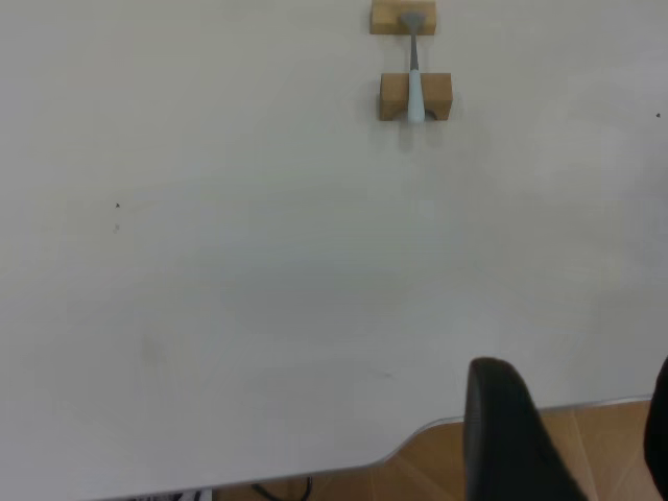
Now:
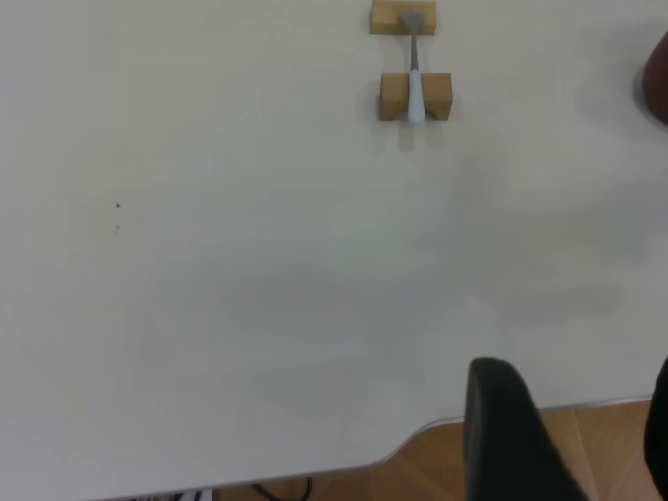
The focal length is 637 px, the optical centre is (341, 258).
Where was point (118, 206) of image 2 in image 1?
[117, 206]
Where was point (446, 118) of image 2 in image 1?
[446, 118]
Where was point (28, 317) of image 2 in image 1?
[27, 318]
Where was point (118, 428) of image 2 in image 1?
[117, 428]
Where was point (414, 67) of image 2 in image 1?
[414, 67]
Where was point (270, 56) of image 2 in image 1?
[270, 56]
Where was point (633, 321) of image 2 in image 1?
[633, 322]
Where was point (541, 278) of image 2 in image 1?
[541, 278]
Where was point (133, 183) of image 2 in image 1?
[132, 183]
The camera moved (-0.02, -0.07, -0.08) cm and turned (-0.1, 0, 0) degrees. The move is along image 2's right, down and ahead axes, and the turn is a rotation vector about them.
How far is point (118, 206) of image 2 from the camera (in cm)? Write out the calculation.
Match in image 1: (117, 206)
Lens distortion: small
Without the rotation = (117, 206) rotated by (0.1, 0, 0) degrees = (117, 205)
Disparity in x = 117 - 118 = -1 px, too small to triangulate
Depth by eye ≈ 54.5 cm
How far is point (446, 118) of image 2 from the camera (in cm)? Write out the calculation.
Match in image 1: (446, 118)
Lens distortion: small
Without the rotation = (446, 118) rotated by (0.1, 0, 0) degrees = (446, 117)
Disparity in y = 117 - 118 = -1 px, too small to triangulate
Depth by eye ≈ 57.4 cm
